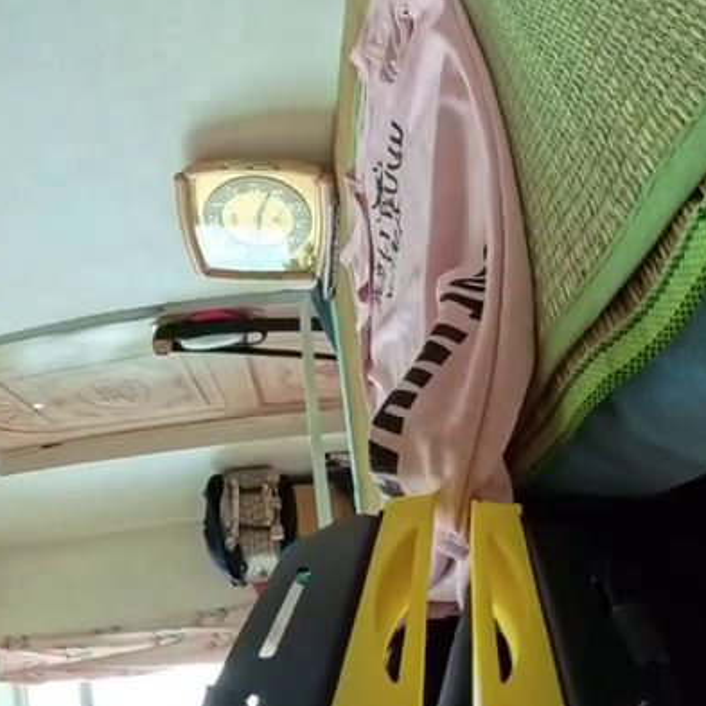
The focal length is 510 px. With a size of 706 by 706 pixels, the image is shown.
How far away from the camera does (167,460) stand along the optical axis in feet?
7.385

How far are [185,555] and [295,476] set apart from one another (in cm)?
91.8

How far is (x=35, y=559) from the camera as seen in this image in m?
2.705

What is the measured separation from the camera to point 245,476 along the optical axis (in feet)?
7.519

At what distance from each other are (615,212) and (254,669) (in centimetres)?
13.4

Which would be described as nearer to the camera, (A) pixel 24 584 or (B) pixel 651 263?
(B) pixel 651 263

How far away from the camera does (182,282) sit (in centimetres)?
139.3

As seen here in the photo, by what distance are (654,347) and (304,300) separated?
1.266 meters

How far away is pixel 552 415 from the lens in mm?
164

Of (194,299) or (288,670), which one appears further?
(194,299)

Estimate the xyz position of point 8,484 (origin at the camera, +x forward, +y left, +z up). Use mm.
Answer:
(2189, 1729, -503)

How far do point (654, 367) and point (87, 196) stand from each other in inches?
49.76

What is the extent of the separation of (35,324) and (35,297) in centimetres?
12.2

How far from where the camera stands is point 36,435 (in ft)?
6.555

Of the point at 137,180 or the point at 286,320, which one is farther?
the point at 286,320

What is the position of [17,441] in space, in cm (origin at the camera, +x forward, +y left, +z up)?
(199.9, 148.8, -27.4)

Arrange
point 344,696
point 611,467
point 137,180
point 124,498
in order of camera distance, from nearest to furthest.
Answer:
point 344,696 < point 611,467 < point 137,180 < point 124,498

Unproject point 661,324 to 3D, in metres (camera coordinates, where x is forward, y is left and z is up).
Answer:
(0.109, -0.073, 0.011)

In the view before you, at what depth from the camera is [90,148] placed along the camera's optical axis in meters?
1.012

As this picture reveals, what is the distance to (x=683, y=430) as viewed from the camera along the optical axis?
14.0 cm

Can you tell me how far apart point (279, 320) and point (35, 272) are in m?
0.684

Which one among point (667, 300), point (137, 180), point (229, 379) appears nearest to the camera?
point (667, 300)

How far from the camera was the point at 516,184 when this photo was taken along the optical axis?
0.199 m
